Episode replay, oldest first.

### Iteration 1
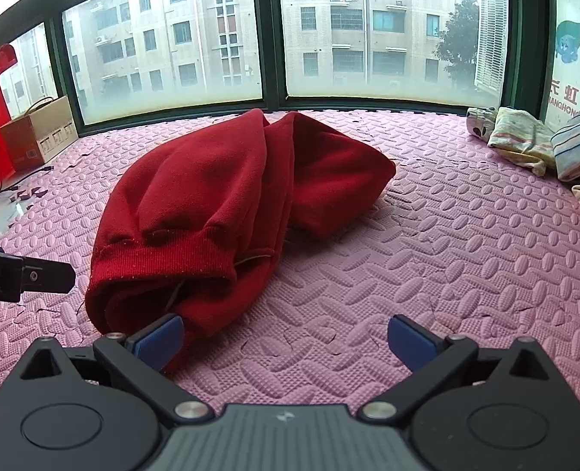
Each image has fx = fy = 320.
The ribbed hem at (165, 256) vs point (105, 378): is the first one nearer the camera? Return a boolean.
False
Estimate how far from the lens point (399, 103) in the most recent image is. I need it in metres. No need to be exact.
0.68 m.
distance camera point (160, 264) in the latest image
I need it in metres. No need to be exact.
0.19 m.

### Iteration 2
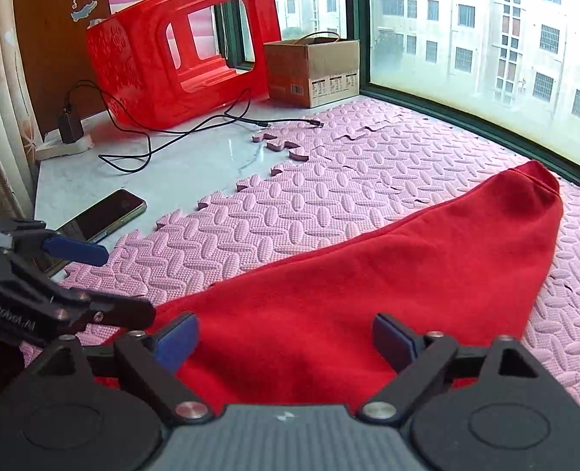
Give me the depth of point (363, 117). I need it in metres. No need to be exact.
0.56 m.
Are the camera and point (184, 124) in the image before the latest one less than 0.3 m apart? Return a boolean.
False
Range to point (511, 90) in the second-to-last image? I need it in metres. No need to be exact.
0.60 m.
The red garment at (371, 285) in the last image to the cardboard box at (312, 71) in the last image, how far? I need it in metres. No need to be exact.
0.53 m.
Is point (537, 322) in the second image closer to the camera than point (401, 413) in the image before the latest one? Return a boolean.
False
